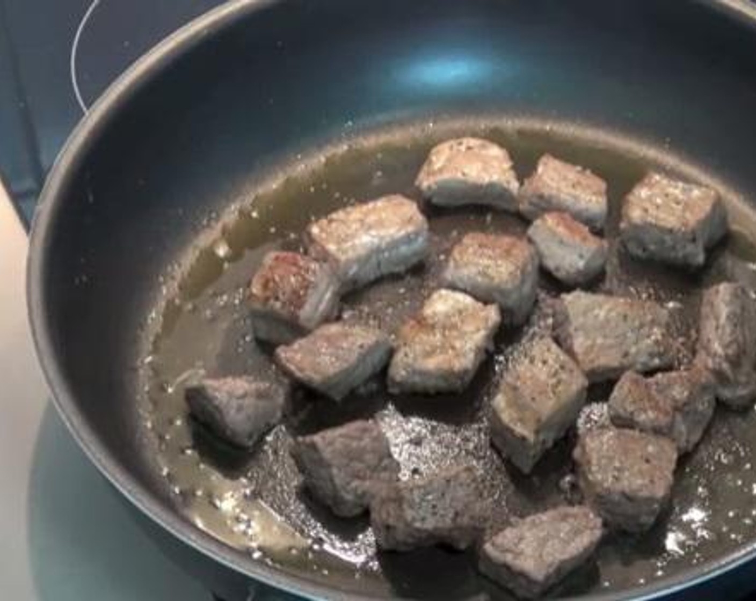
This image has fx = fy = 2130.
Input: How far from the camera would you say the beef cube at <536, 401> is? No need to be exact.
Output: About 0.64 meters.
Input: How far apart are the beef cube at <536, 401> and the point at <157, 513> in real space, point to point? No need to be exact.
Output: About 0.13 meters.
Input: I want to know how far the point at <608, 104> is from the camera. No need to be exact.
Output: About 0.75 meters.
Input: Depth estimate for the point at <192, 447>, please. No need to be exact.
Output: About 0.65 meters.
